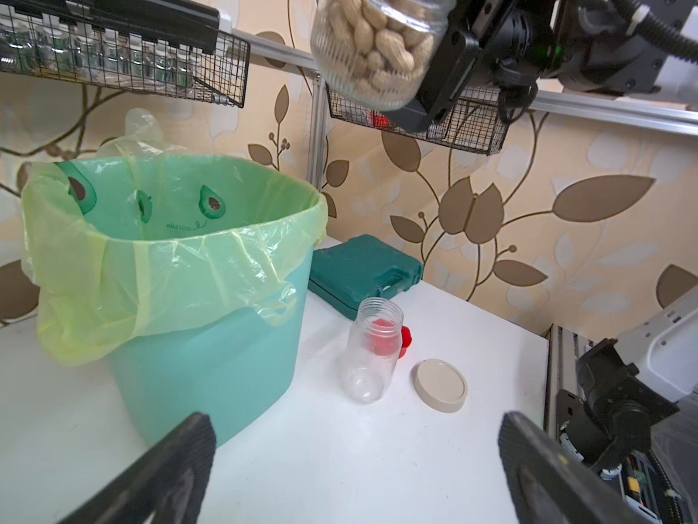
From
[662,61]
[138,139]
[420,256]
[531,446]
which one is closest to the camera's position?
[531,446]

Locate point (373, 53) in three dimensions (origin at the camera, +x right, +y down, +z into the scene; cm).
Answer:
(1.5, -12.2, 18.2)

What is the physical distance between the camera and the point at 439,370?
466mm

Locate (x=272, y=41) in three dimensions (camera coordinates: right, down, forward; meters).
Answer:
(-0.163, -0.443, 0.629)

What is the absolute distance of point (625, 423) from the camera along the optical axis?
327mm

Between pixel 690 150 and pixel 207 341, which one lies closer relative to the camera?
pixel 207 341

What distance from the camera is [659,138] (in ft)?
1.582

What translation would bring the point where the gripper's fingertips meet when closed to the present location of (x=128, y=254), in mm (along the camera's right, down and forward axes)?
(-140, -54, 91)

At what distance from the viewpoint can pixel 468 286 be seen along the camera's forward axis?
2.463 ft

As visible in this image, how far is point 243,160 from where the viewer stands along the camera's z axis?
392 mm

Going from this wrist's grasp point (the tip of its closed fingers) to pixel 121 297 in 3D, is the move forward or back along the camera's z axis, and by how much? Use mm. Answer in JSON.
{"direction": "forward", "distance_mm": 103}

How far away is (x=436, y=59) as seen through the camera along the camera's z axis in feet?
0.723

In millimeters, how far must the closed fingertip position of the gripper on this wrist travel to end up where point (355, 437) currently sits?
321

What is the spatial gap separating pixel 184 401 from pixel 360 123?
0.571 meters

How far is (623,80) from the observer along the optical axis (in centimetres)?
23.4

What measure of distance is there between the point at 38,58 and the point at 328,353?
47.1 cm

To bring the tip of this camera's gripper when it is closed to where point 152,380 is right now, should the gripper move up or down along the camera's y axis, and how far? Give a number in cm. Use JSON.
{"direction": "down", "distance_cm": 4.3}

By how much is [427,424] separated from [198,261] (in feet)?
1.185

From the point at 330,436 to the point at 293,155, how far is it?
684 mm

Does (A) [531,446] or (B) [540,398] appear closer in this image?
(A) [531,446]

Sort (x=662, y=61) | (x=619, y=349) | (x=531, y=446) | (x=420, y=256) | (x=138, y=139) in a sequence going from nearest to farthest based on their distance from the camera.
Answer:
(x=531, y=446) → (x=662, y=61) → (x=138, y=139) → (x=619, y=349) → (x=420, y=256)

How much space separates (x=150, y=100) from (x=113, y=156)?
0.887 feet

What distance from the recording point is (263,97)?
691 millimetres

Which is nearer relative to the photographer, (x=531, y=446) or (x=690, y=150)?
(x=531, y=446)

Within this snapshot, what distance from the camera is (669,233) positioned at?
1.666 ft

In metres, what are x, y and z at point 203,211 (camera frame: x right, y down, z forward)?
(-0.198, -0.065, 0.405)

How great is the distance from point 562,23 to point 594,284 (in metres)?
0.535
